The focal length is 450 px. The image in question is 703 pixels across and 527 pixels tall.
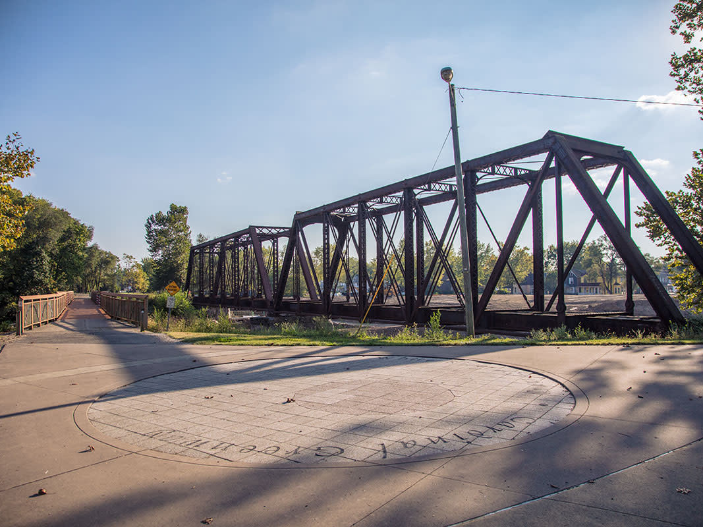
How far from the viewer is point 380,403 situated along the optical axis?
6.07 metres

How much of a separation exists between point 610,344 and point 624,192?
5.99 metres

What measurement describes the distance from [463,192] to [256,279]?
34028 millimetres

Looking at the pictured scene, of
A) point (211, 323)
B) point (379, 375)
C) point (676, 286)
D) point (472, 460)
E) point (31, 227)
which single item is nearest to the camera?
point (472, 460)

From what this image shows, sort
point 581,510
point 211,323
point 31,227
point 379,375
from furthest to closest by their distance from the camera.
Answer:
point 31,227, point 211,323, point 379,375, point 581,510

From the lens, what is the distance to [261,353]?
11.6 meters

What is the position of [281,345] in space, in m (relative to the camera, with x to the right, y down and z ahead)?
(-2.07, 2.42, 13.34)

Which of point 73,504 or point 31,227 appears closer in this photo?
point 73,504

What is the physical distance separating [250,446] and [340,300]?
45775 millimetres

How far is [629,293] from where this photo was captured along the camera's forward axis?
13.3 metres

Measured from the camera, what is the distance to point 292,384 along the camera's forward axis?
7.61 meters

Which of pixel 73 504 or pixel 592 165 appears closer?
pixel 73 504

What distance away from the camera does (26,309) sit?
19930mm

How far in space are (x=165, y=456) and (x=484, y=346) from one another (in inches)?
323

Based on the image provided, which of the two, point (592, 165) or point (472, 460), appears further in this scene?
point (592, 165)

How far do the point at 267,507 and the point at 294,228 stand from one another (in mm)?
22955

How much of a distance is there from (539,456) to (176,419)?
421 centimetres

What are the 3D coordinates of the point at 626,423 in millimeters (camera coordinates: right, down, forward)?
(2858, 1657, 4631)

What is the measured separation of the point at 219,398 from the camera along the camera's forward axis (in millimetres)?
6739

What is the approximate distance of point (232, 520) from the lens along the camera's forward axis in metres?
3.04

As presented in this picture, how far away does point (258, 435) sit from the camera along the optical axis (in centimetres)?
489

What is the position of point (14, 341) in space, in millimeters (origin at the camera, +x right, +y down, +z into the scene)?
(-11124, 2575, 15053)

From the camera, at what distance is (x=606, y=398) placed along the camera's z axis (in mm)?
5564
